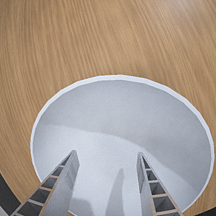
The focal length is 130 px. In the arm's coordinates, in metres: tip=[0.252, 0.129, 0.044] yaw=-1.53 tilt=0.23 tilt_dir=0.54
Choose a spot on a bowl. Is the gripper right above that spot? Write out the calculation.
Bowl: at (116, 140)
Where the gripper would land: (113, 143)
Error right in the image ≈ 0.003 m
Error up in the image ≈ 0.004 m
Image right, in the arm's axes = (cos(yaw), sin(yaw)) = (cos(-1.53), sin(-1.53)) = (0.041, -0.999)
Image up, in the arm's axes = (-sin(yaw), cos(yaw)) = (0.999, 0.041)
Move = error right × image right + error up × image up = 0.003 × (0.041, -0.999) + 0.004 × (0.999, 0.041) = (0.004, -0.003) m
New position = tip + move = (0.252, 0.129) + (0.004, -0.003) = (0.256, 0.126) m
Length of the move = √(0.004² + (-0.003)²) = 0.005 m
Lined up (within 0.02 m)? 0.005 < 0.02, so yes
